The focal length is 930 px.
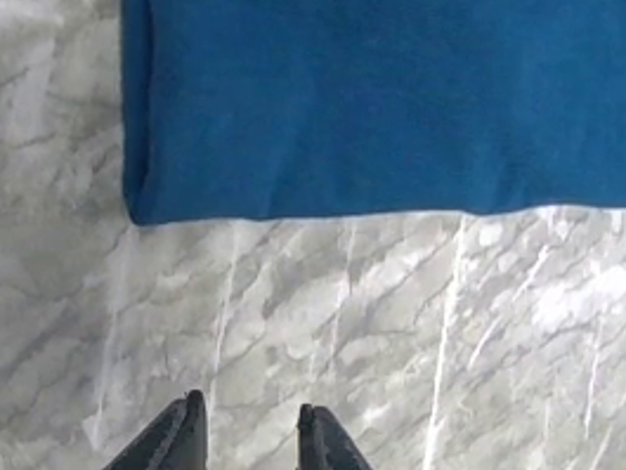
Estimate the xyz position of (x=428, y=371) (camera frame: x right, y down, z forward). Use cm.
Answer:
(3.3, 3.9, 26.4)

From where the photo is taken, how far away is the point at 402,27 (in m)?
0.220

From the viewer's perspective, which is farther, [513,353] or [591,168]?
[513,353]

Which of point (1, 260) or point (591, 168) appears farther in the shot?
point (591, 168)

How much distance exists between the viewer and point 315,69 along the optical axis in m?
0.211

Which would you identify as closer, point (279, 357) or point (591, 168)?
point (279, 357)

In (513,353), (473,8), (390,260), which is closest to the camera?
(473,8)

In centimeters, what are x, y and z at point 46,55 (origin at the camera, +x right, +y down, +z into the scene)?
(-5.3, -3.5, 18.5)

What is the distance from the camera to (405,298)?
25.4 centimetres

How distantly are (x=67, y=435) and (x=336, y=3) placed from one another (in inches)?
4.42

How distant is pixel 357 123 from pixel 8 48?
80 mm

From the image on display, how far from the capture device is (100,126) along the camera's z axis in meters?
0.194

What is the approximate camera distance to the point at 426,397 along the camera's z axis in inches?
10.43

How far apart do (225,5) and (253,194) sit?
4.1 centimetres

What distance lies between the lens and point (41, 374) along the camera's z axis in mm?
192

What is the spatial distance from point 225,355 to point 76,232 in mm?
49

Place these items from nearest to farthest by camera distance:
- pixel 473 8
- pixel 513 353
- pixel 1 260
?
pixel 1 260, pixel 473 8, pixel 513 353

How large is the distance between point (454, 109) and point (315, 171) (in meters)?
0.040

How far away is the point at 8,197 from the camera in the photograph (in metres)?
0.184

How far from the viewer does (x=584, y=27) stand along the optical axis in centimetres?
25.3

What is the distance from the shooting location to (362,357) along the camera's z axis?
9.76 inches

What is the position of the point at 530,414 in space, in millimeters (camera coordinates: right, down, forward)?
(70, 58, 296)

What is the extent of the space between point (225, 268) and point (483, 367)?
9.9 centimetres
